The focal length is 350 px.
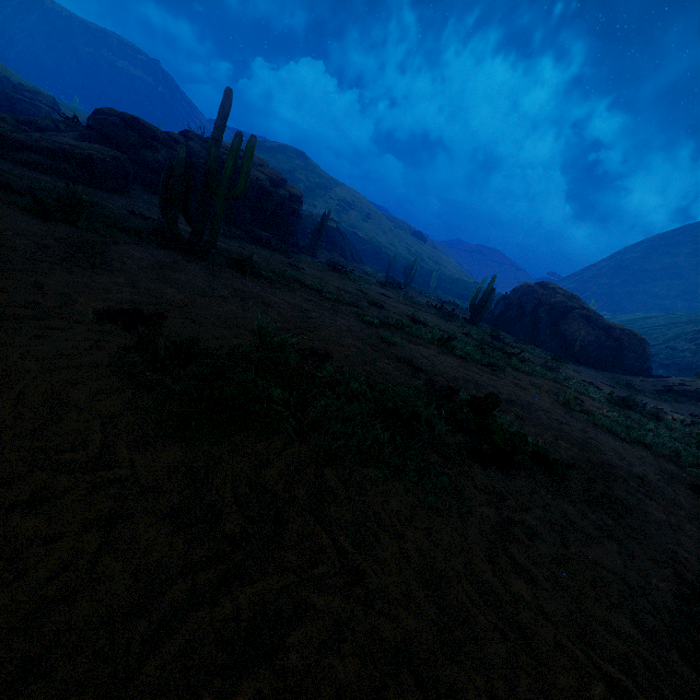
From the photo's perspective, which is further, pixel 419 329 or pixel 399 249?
pixel 399 249

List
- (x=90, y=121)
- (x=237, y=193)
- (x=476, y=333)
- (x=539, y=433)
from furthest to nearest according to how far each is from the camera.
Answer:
1. (x=90, y=121)
2. (x=476, y=333)
3. (x=237, y=193)
4. (x=539, y=433)

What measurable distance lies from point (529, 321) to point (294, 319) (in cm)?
2447

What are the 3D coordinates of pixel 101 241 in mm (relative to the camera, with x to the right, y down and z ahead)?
(-4593, -2009, 6461)

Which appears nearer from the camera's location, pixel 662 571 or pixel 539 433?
pixel 662 571

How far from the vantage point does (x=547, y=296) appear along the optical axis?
26.4 meters

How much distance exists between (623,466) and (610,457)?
0.22 m

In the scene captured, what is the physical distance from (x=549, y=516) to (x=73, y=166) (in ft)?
56.6

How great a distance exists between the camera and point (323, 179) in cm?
7794

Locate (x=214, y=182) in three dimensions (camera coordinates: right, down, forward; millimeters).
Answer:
(-3280, -4077, 8500)

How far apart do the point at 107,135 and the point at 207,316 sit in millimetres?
19673

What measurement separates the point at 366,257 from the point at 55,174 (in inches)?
2131

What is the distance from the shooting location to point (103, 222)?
7805 mm

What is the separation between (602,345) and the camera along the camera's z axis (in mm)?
22859

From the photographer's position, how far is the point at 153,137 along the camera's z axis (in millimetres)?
19031

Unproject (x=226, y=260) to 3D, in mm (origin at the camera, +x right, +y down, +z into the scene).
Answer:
(-3414, -2473, 9711)

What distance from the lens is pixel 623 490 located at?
14.4 ft

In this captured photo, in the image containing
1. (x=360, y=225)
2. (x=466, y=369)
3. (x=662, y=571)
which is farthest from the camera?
(x=360, y=225)

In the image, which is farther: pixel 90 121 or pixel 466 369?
pixel 90 121

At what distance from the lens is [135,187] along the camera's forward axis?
16.2 m

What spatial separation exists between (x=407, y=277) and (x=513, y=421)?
37585 millimetres

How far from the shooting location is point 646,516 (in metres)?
3.82

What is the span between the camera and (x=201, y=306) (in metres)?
5.02
